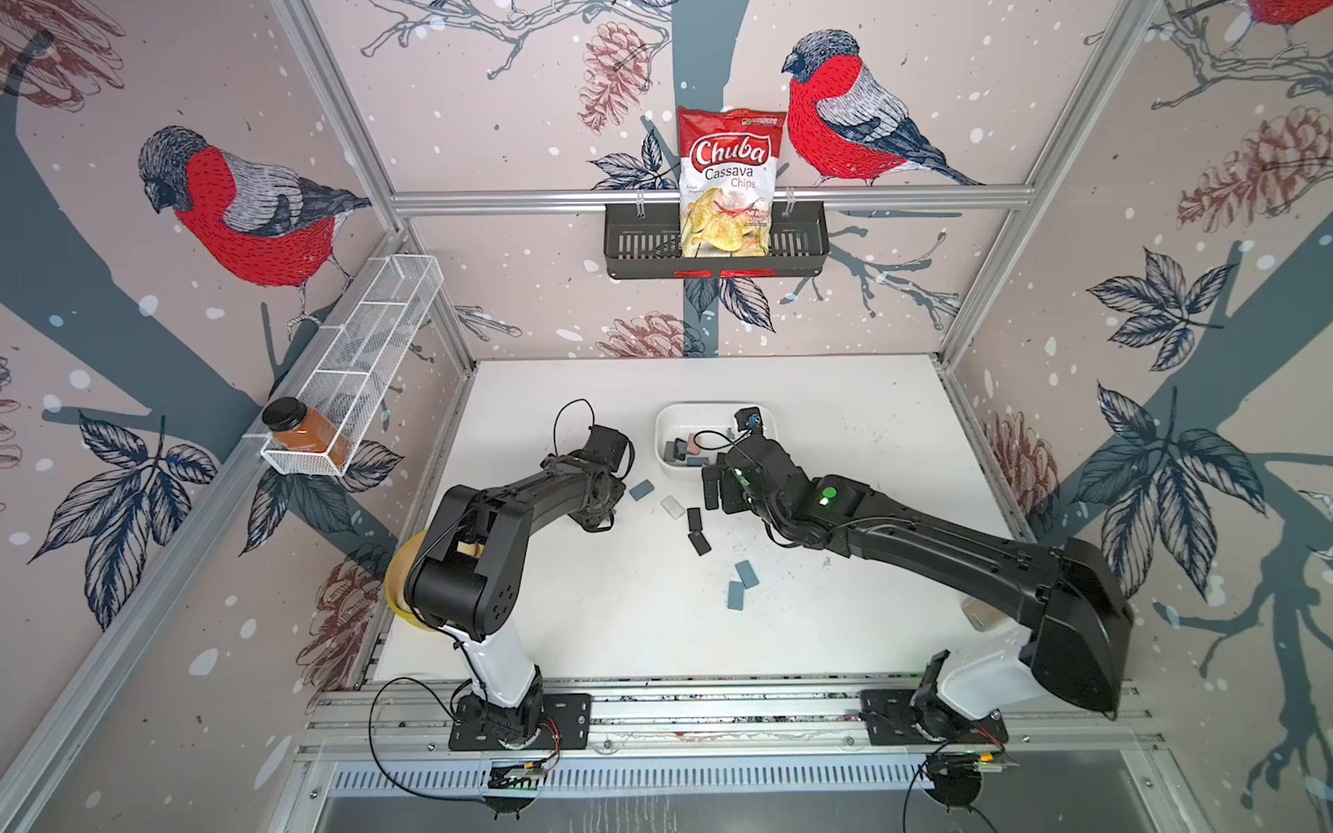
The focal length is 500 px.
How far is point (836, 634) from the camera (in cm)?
83.6
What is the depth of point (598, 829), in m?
0.668
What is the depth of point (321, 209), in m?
0.806
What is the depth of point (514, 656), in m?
0.604
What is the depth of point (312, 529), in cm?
77.4
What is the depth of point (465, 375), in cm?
126.3
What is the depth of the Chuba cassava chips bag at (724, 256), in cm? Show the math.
Physical size ~ 14.8 cm
Edge pixels: (683, 255), (766, 256)
Apparent size = sqrt((766 - 683)**2 + (256 - 255)**2) = 83 px
Distance from the camera = focal length * physical size / apparent size = 500 * 14.8 / 83 = 89.2 cm
